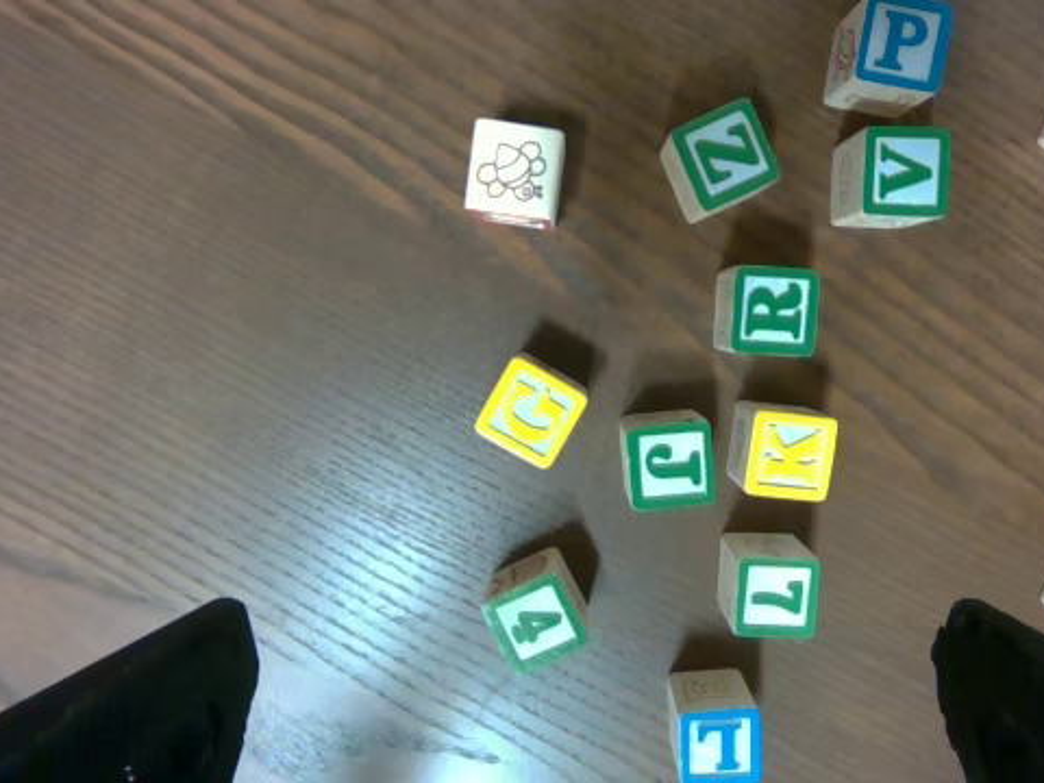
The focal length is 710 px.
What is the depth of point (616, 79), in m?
0.26
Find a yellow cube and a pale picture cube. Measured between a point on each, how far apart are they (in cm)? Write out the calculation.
Yellow cube: at (533, 405), depth ≈ 24.6 cm
Pale picture cube: at (520, 151), depth ≈ 23.6 cm
Difference in the image plane ≈ 8.5 cm
Depth difference = 24.6 − 23.6 = 1.0 cm
Straight-line distance = √(difference in the image plane² + depth difference²) = √(8.5² + 1.0²) = 8.6 cm
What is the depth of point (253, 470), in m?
0.27
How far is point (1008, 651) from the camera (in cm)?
8.0
